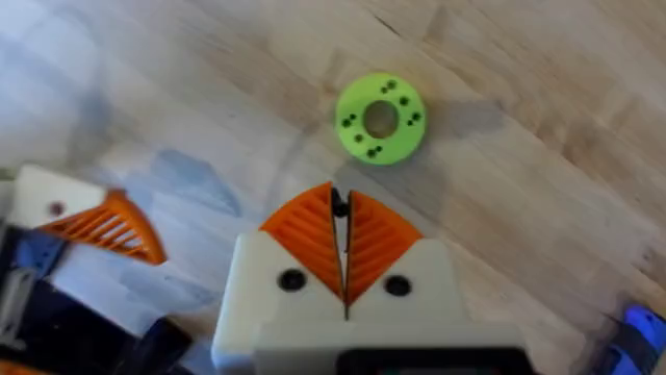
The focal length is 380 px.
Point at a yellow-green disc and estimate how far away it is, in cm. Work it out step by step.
Location: (380, 86)
Edges: (380, 73), (380, 164)
Size in pixels = 164 - 73 = 91 px
Real size ≈ 8.8 cm
Depth = focal length × real size / size in pixels = 380 × 8.8 / 91 = 36.7 cm
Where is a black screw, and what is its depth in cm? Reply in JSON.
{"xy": [292, 279], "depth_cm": 14.0}
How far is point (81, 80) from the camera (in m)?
0.390
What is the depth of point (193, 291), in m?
0.432
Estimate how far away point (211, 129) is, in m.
0.399
